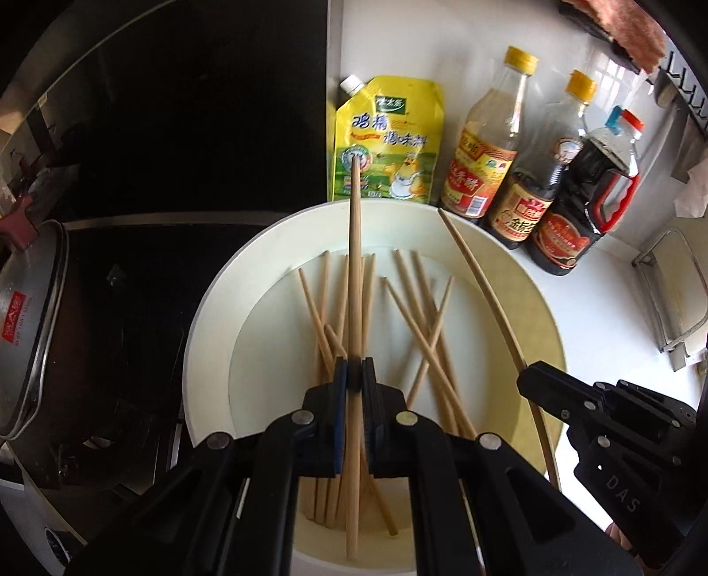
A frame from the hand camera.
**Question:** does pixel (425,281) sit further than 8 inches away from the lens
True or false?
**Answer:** true

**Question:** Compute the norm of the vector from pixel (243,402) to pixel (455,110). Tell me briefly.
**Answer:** 14.7 inches or so.

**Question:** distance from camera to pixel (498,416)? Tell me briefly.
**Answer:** Roughly 7.8 inches.

